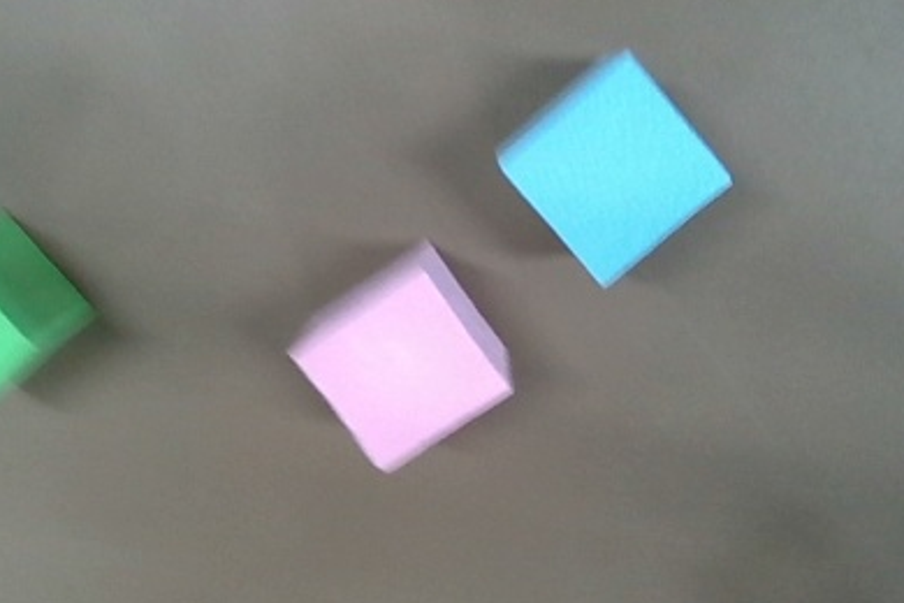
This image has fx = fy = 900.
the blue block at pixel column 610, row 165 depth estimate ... 32.2 centimetres
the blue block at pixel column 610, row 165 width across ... 5.9 centimetres
